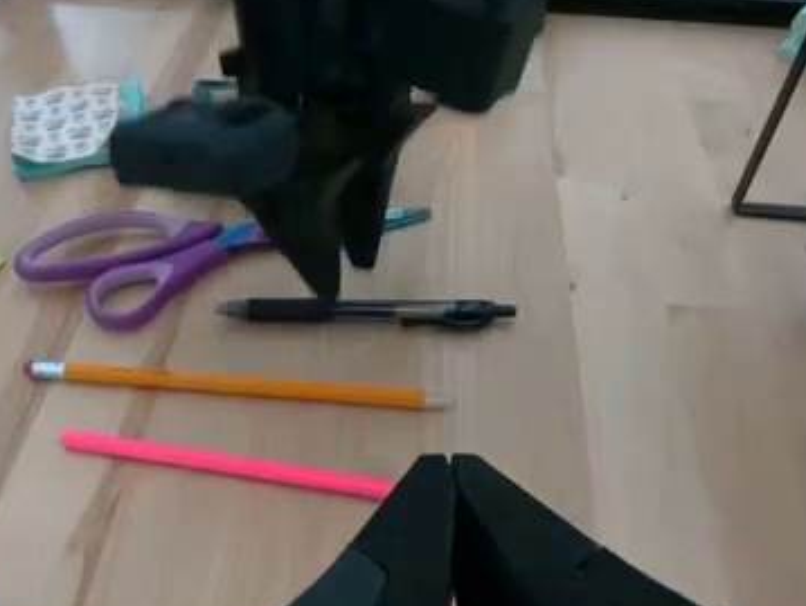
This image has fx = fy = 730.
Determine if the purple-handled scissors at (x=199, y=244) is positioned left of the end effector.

Yep.

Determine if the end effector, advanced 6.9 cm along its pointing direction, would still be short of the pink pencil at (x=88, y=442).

Yep.

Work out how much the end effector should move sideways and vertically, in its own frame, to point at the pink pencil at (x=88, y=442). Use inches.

The gripper should go 5.0 in left and 3.2 in down.

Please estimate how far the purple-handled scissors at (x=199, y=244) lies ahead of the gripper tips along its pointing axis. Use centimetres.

Estimated 26.6 cm.

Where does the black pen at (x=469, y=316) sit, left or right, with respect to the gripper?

Right, judging by the image.

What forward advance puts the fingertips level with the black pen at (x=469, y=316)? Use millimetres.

Still 231 mm.

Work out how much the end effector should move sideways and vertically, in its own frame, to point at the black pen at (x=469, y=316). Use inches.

In the tool frame, pointing the fingers straight at the black pen at (x=469, y=316) calls for a shift of 1.3 in right and 1.8 in down.

